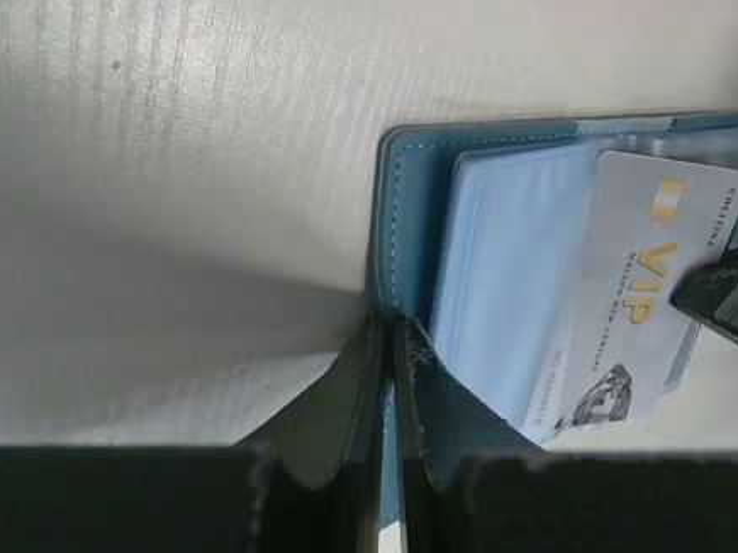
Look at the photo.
pale credit card position in the image - (638, 280)
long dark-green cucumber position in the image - no long dark-green cucumber in this image
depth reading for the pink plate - not in the image
